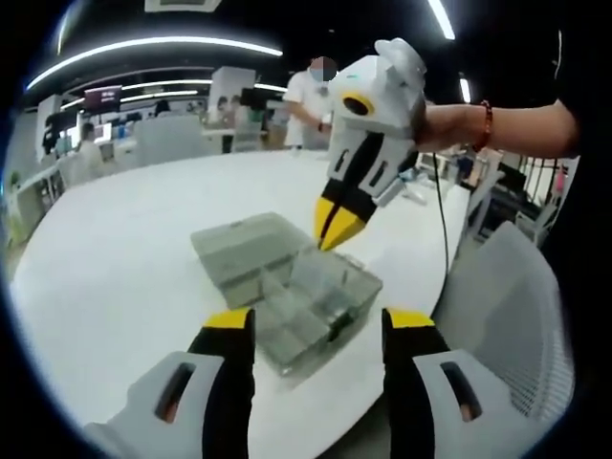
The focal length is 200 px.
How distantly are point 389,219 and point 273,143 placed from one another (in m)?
3.379

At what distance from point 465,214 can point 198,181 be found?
1093 millimetres

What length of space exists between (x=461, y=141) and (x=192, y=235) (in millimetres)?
386

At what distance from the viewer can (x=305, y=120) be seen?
133.8 centimetres

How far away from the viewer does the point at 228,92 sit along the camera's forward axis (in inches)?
148.74

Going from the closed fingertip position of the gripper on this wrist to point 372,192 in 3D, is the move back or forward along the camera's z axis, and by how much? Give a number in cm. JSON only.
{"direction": "forward", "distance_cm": 4.4}

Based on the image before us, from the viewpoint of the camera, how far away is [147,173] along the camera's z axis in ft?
2.158

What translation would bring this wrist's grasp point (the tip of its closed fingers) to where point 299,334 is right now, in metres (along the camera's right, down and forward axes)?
(-0.011, 0.052, 0.044)

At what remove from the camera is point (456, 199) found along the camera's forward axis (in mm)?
953

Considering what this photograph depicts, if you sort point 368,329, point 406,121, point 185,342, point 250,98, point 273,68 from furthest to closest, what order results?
point 273,68
point 250,98
point 368,329
point 185,342
point 406,121

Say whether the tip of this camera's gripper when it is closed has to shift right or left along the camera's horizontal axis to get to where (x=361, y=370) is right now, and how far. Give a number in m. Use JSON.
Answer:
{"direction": "right", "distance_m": 0.054}

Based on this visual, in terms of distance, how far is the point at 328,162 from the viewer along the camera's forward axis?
115.9 centimetres

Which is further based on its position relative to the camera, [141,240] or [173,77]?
[173,77]

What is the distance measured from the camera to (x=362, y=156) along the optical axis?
18.6 centimetres

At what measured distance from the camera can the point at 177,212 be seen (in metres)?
0.409

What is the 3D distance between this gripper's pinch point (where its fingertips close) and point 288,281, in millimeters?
163

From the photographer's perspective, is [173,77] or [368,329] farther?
[173,77]

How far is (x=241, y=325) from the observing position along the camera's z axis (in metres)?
0.086

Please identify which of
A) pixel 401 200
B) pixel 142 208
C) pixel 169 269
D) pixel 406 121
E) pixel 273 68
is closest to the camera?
pixel 406 121

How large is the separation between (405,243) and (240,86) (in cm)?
517.9

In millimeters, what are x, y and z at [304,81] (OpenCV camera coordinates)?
(-78, -1095, 1300)

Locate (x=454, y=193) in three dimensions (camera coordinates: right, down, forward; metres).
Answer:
(0.908, -0.191, 1.084)

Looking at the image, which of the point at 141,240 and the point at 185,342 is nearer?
the point at 185,342

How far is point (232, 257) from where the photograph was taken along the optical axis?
0.855ft

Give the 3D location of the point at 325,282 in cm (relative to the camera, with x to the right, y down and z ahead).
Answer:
(1.3, 7.0, 23.3)

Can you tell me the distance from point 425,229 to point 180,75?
18.885 feet

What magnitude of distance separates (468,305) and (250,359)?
0.966 feet
